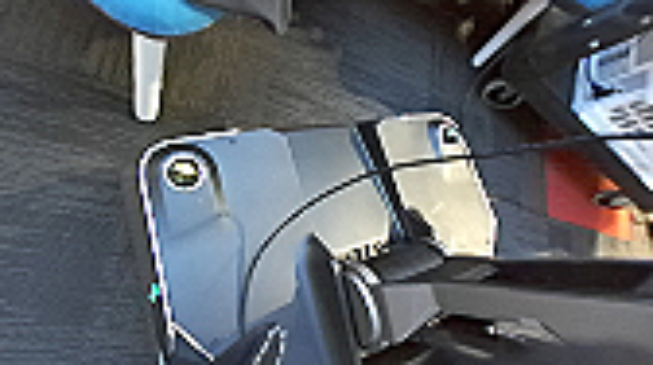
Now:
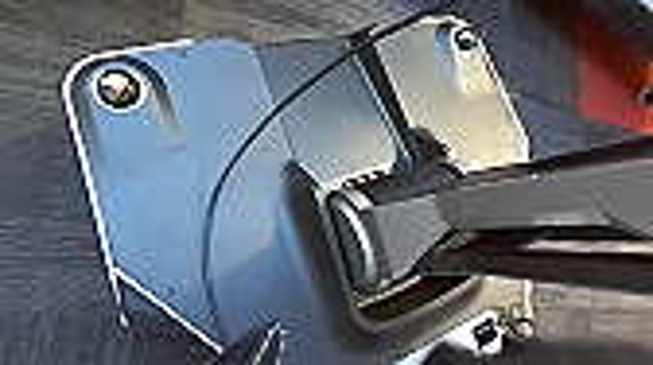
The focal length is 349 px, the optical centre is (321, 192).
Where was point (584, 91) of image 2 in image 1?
[551, 195]
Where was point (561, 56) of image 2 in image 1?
[532, 164]
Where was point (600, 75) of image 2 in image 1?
[563, 181]
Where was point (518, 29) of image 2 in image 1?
[498, 141]
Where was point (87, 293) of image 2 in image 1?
out of view
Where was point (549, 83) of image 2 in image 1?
[522, 188]
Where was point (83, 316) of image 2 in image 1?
out of view
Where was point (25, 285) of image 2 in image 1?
out of view
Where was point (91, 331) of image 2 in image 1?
out of view
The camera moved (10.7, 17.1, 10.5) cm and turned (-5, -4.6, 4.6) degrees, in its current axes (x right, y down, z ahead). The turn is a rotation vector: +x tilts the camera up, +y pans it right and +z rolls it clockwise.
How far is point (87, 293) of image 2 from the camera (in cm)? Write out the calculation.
In image 1: out of view, so can't triangulate
Depth ≈ 59.9 cm
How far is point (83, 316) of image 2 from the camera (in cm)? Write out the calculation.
In image 1: out of view, so can't triangulate
Depth ≈ 59.2 cm
